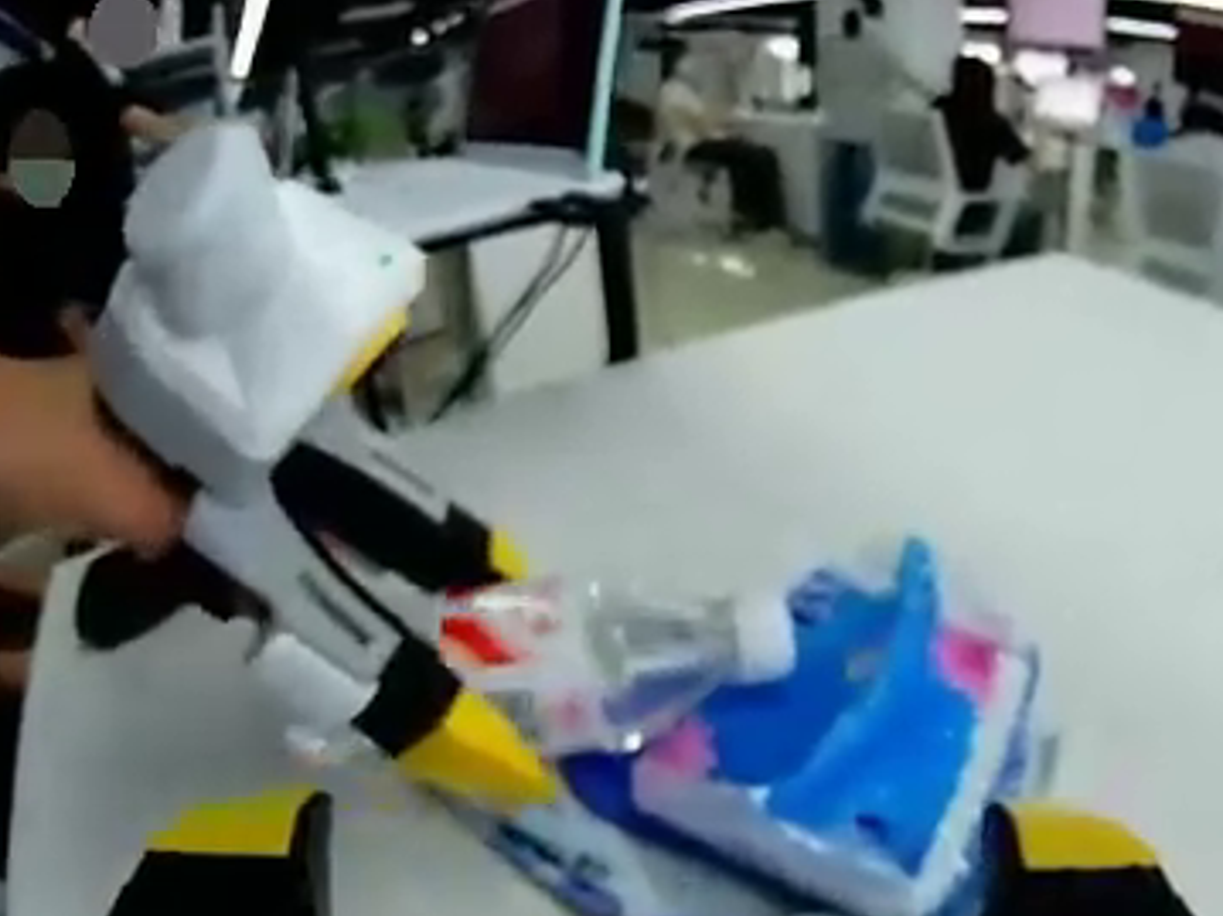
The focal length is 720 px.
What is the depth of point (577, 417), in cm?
49.1
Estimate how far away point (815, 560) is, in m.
0.339
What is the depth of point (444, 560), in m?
0.242
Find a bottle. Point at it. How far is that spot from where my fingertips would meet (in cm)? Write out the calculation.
Where the fingertips would meet: at (702, 780), depth ≈ 12.8 cm
Bottle: at (597, 665), depth ≈ 21.2 cm
Ahead = object depth - fingertip depth = 21.2 - 12.8 = 8.4 cm
Right of the fingertips ≈ -2.5 cm
Down from the fingertips ≈ -0.1 cm
Distance = √(ahead² + right² + down²) = √(8.4² + (-2.5)² + (-0.1)²) = 8.8 cm
